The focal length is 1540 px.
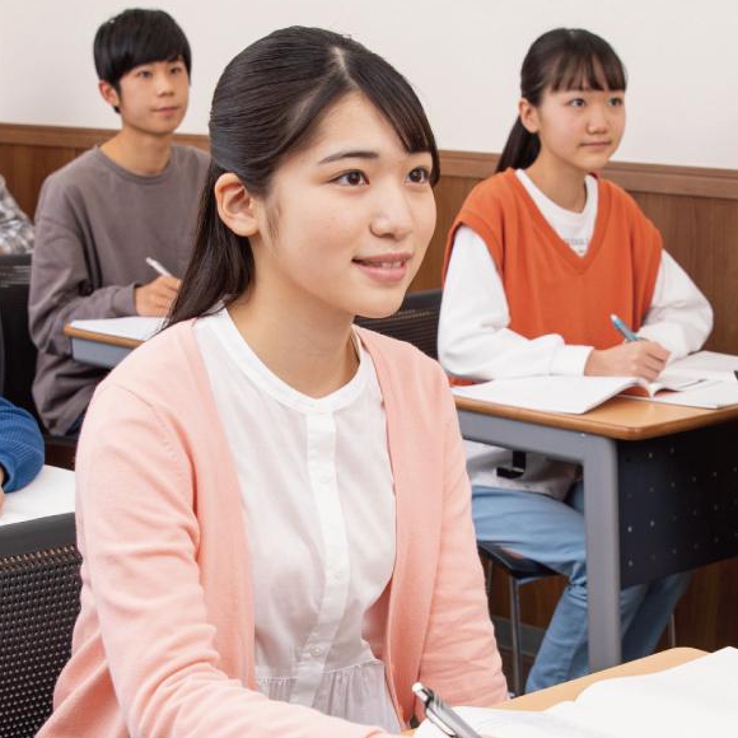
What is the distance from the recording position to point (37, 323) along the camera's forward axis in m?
3.62

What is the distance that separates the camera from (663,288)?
3244 mm

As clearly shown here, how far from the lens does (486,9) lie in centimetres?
375

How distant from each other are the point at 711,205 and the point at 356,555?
7.14ft

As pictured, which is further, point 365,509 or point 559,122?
point 559,122

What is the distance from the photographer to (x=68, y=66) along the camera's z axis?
16.7 feet

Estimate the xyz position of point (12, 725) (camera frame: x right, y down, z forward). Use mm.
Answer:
(-357, 357, 1532)

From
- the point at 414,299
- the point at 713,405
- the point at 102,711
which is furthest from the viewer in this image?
the point at 414,299

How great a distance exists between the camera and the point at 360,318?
290 cm

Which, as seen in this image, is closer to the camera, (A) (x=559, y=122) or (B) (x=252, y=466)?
(B) (x=252, y=466)

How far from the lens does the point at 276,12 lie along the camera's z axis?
14.1ft

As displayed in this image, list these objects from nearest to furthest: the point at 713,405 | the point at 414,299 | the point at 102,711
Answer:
the point at 102,711 < the point at 713,405 < the point at 414,299

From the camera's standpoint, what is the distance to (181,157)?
396cm

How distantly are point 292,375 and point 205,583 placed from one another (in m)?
0.22

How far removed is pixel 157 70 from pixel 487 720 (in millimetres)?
2871

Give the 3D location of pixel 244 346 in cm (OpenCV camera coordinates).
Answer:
(-12, -2, 143)

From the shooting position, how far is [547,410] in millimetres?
2602

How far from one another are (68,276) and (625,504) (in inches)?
62.7

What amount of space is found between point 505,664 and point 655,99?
4.43 feet

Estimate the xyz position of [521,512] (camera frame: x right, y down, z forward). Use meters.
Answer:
(0.28, 0.26, 2.82)

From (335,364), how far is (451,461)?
0.16m

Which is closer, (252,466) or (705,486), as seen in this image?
(252,466)

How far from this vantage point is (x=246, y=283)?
1465 millimetres
